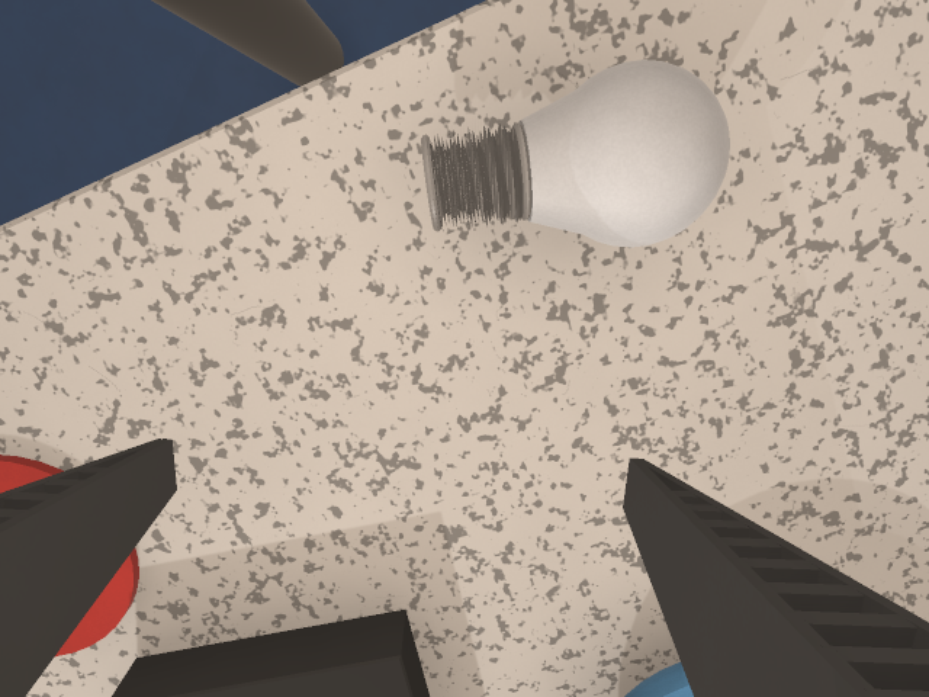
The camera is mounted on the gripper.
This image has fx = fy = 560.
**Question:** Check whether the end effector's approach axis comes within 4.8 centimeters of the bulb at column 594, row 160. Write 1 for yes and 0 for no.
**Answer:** 0

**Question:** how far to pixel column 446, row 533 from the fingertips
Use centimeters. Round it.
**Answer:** 10

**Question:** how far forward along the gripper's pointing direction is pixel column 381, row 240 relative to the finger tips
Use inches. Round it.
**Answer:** 3

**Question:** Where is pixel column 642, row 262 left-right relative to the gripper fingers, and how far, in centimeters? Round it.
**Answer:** 7 to the right

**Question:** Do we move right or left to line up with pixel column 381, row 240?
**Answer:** left

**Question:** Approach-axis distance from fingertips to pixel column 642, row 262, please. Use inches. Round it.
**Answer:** 3

